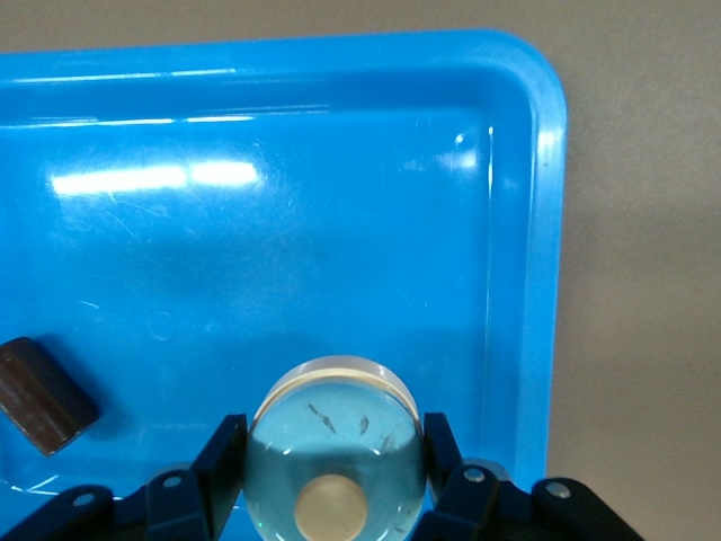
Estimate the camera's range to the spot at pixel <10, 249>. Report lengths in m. 0.237
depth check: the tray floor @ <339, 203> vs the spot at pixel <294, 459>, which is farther tray floor @ <339, 203>
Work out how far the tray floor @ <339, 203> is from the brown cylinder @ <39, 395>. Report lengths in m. 0.186
